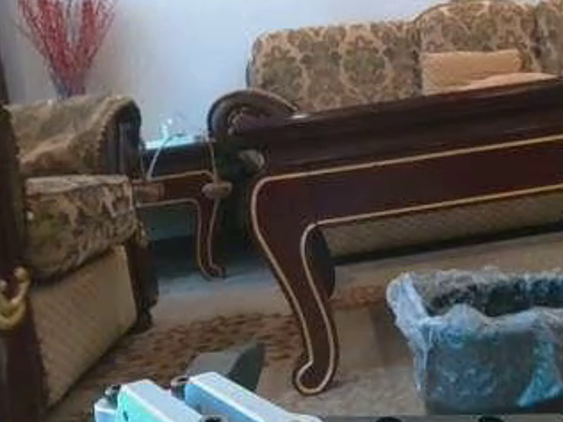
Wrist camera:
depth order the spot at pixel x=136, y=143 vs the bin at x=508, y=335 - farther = spot at pixel x=136, y=143
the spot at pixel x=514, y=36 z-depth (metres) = 3.01
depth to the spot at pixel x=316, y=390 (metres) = 1.32
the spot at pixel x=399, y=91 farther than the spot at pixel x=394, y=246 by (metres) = 0.44
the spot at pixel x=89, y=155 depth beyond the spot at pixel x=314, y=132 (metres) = 0.62
